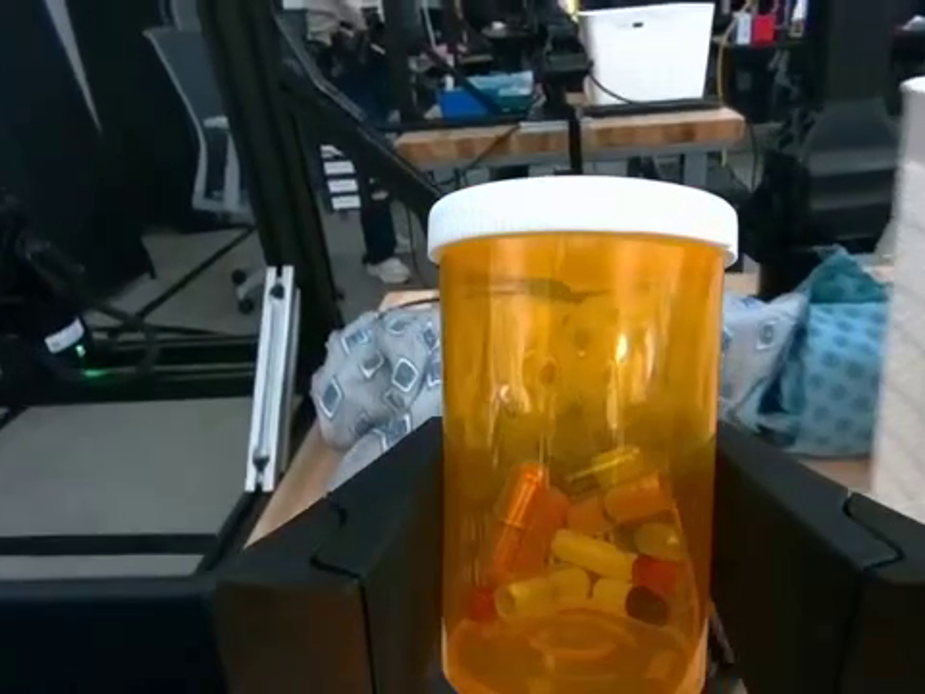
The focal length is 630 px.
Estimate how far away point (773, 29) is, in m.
3.484
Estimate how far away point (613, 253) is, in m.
0.080
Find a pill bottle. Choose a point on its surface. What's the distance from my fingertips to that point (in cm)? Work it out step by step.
Where the fingertips would meet: at (581, 451), depth ≈ 10.9 cm
Pill bottle: at (581, 434), depth ≈ 8.1 cm
Ahead = object depth - fingertip depth = 8.1 - 10.9 = -2.8 cm
Right of the fingertips ≈ -0.3 cm
Down from the fingertips ≈ -0.7 cm
Total distance = √(ahead² + right² + down²) = √((-2.8)² + (-0.3)² + (-0.7)²) = 2.9 cm
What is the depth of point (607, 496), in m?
0.081
